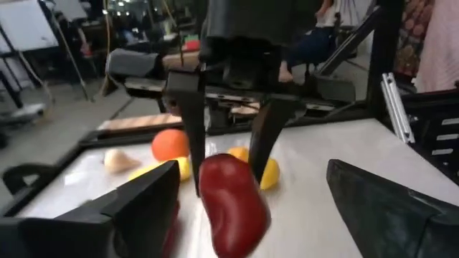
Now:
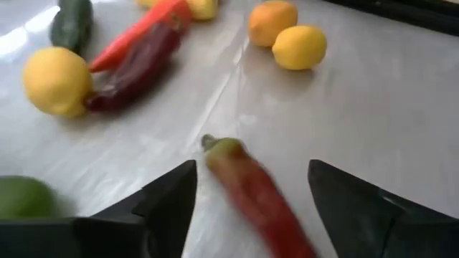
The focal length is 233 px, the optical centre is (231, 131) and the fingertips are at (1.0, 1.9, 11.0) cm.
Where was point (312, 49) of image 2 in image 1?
[272, 170]
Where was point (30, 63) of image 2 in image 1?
out of view
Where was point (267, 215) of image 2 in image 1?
out of view
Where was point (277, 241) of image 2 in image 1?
out of view
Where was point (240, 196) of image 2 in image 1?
out of view
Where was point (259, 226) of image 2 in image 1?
out of view
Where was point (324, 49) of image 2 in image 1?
[279, 167]
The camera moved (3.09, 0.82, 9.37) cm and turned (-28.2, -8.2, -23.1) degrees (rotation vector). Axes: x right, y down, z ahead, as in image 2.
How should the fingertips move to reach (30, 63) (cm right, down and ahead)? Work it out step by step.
In image 1: out of view, so can't triangulate
Depth ≈ 19.4 cm
Right of the camera ≈ -17.0 cm
Down from the camera ≈ -5.7 cm
From the fingertips = (right, down, depth) − fingertips = (-17.0, -5.7, 19.4) − (1.0, 1.9, 11.0) = (-18.0, -7.6, 8.4) cm
Between the fingers? no
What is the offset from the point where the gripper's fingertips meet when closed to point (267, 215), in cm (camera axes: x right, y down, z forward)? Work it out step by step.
In image 1: out of view, so can't triangulate
Depth ≈ 16.3 cm
Right of the camera = (x − centre x) × depth / focal length = (267 − 231) × 16.3 / 233 = 2.5 cm
Down from the camera = (y − centre y) × depth / focal length = (215 − 131) × 16.3 / 233 = 5.9 cm
From the fingertips = (right, down, depth) − fingertips = (2.5, 5.9, 16.3) − (1.0, 1.9, 11.0) = (1.5, 4.0, 5.3) cm
Between the fingers? no
